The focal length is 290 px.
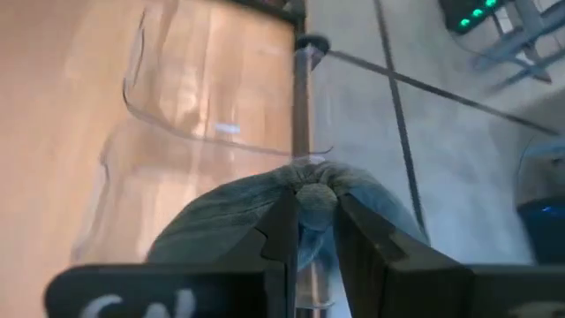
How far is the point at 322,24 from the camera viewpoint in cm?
209.0

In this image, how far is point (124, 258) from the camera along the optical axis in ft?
1.064

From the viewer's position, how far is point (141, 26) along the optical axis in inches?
17.34

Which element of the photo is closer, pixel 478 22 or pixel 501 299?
pixel 501 299

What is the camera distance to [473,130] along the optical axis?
2.430 metres

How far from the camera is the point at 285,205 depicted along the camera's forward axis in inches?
3.37

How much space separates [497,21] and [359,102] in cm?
212.8

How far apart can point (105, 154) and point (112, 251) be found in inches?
4.69

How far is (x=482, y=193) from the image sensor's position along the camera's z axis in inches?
85.06

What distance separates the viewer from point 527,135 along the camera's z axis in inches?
110.82

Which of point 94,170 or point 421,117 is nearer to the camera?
point 94,170

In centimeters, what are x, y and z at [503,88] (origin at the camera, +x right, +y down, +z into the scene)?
(232.8, -72.8, 296.1)

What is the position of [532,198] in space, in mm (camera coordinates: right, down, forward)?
(2170, 346, 2439)

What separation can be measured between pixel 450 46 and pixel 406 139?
1494 mm

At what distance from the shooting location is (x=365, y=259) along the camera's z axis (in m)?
0.068

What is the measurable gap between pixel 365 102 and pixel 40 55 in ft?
6.068

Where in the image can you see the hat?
(229, 221)

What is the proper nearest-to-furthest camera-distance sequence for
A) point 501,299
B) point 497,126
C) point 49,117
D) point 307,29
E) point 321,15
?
point 501,299, point 49,117, point 307,29, point 321,15, point 497,126
